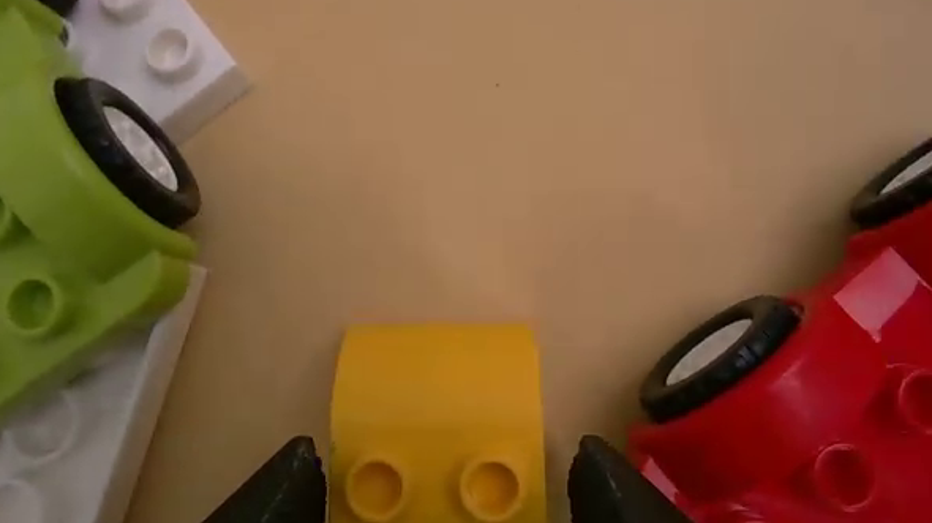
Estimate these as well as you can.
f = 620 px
Compared with the jaws, the white brick is off to the left.
The yellow block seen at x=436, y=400 is located 0.5 inches from the end effector's fingertips.
The gripper's remaining advance to be level with the white brick is 1.9 inches.
In the wrist view, the vertical jog that puts the tool tip in line with the white brick is 2.2 inches up.
